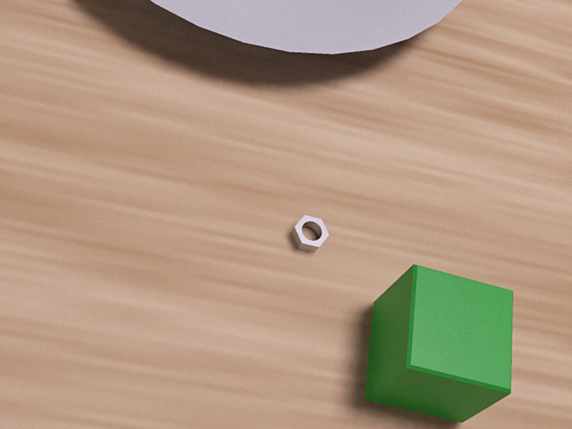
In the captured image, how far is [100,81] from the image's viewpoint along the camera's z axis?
0.341 meters

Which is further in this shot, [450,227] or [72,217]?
[450,227]

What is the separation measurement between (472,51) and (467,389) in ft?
0.467

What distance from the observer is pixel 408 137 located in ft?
1.214

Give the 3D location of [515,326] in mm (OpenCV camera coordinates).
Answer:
(73, 36, 351)

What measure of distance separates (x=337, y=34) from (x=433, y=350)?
0.369 feet

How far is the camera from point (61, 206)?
319 mm

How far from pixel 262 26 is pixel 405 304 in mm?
102

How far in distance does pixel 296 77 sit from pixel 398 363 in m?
0.111

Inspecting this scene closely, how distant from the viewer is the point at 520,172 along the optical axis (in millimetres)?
379

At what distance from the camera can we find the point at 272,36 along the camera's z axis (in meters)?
0.345

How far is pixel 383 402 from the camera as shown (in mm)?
322

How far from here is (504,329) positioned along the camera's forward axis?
311mm

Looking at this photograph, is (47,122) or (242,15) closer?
(47,122)

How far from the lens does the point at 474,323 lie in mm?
308

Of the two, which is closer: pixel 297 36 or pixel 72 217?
pixel 72 217

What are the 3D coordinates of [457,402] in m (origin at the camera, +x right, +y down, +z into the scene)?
(0.049, 0.053, 0.314)

